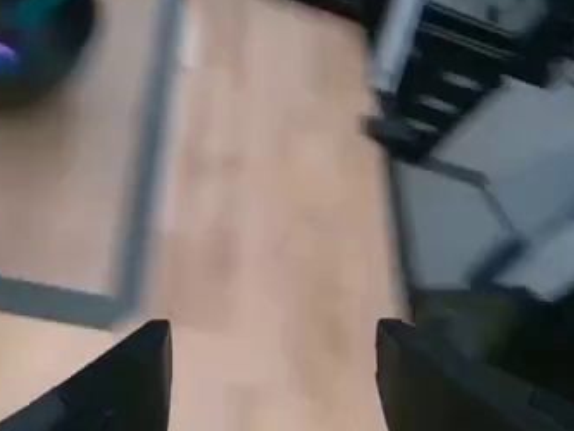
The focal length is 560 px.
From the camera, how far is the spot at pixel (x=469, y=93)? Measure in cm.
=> I'd estimate 78.2 centimeters.
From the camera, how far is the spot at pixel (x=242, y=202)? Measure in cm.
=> I'd estimate 47.3 centimeters.
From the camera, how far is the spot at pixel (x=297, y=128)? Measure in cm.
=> I'd estimate 55.4 centimeters.
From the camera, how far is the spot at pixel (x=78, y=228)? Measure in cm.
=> I'd estimate 39.5 centimeters.
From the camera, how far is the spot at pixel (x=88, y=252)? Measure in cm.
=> I'd estimate 38.9 centimeters.
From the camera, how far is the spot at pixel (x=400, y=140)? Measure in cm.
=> I'd estimate 59.7 centimeters.
